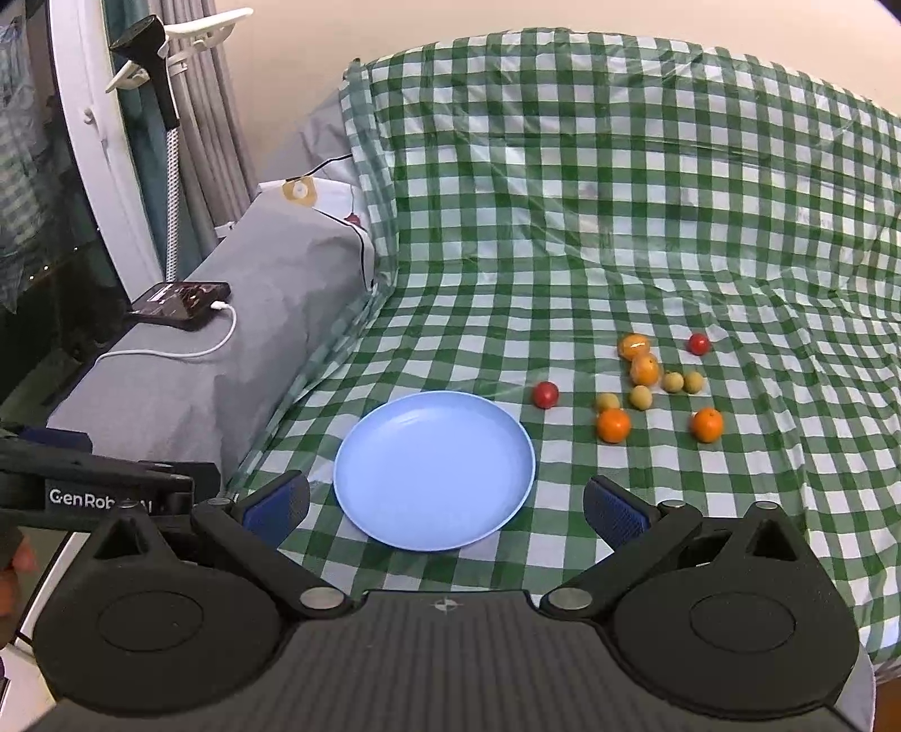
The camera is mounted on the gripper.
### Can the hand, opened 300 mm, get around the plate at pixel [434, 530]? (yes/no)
yes

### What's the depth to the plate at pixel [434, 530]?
The depth is 14.3 in.

